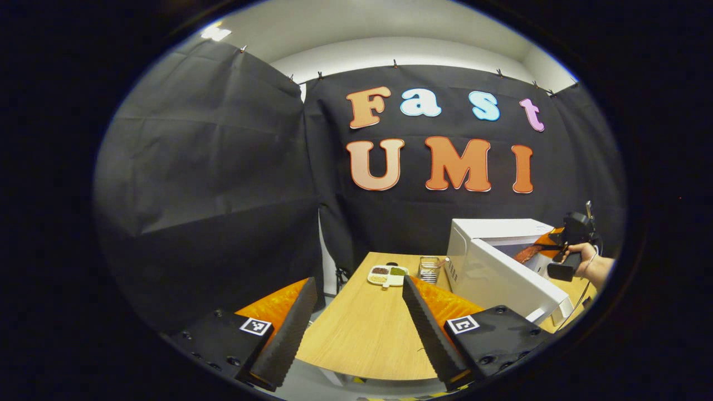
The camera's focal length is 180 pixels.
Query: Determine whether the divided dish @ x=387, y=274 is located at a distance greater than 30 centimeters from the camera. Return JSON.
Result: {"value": true}
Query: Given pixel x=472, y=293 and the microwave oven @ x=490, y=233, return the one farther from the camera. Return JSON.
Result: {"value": "microwave oven @ x=490, y=233"}
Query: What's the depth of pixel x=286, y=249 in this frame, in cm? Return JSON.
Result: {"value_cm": 85}
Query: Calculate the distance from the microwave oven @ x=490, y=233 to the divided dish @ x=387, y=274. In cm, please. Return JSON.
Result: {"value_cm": 42}
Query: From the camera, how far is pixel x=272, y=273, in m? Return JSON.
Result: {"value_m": 0.74}
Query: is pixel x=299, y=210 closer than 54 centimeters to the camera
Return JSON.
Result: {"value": false}
